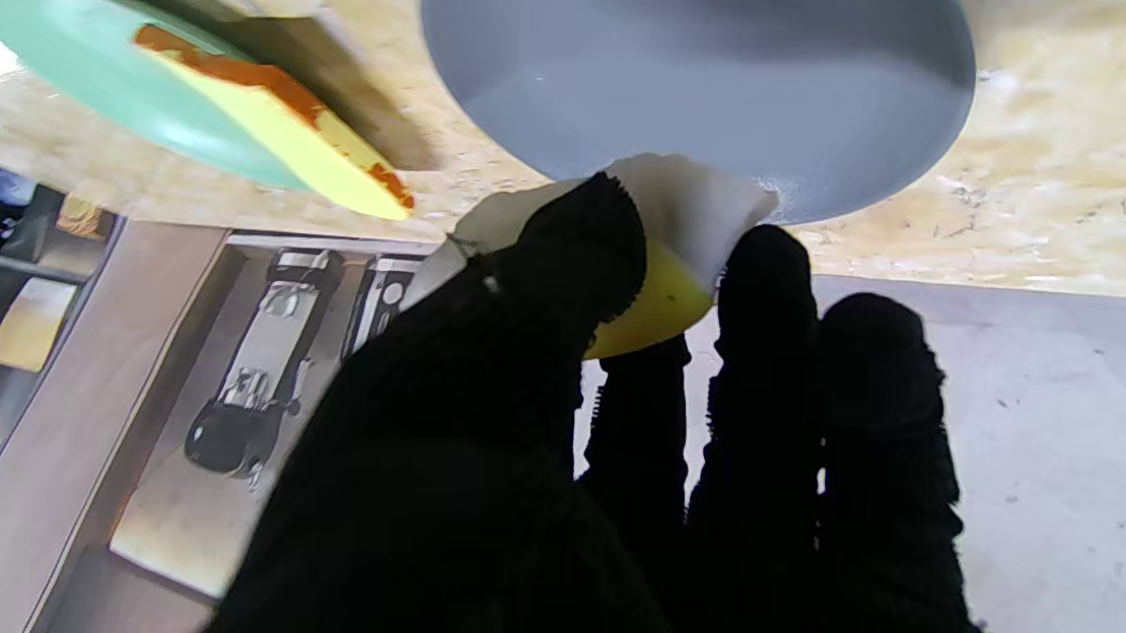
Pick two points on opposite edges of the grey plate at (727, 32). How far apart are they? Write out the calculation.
Physical span ≈ 17.0 cm
Opposite edges: (435, 62), (973, 62)
Apparent span = 973 - 435 = 538 px
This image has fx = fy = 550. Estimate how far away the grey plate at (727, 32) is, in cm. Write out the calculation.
Distance = focal length · physical span / apparent span = 550 · 17.0 / 538 = 17.4 cm
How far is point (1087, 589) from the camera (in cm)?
30.0
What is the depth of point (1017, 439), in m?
0.335
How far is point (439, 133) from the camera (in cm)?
30.1
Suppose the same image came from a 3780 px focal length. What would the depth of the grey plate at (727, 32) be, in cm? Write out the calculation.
Distance = focal length · physical span / apparent span = 3780 · 17.0 / 538 = 119.4 cm
